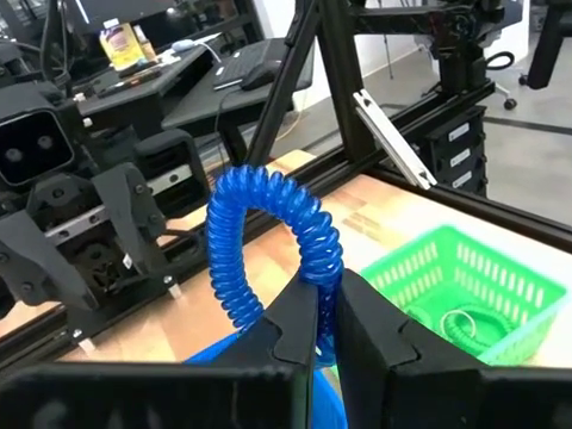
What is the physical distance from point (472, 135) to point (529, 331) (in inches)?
18.28

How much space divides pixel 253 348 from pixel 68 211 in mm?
234

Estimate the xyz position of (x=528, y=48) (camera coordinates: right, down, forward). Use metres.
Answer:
(1.675, -1.149, 2.641)

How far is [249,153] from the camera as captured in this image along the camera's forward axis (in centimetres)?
45.5

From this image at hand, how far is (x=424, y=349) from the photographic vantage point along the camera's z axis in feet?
0.201

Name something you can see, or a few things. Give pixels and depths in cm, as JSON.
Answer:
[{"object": "blue spring keychain", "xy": [260, 232], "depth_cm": 49.3}]

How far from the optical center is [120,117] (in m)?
0.848

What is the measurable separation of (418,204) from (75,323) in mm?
406

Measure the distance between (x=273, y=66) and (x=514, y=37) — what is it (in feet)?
7.908

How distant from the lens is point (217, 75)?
1028 millimetres

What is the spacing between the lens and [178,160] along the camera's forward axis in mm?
276

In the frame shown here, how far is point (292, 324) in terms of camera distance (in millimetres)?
69

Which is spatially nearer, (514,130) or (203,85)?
(203,85)

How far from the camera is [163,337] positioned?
0.395 metres

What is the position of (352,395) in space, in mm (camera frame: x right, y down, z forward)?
(14, 37, 79)

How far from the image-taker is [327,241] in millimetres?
94

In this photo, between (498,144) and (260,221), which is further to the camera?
(498,144)

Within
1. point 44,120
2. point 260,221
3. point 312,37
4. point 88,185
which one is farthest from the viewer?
point 260,221
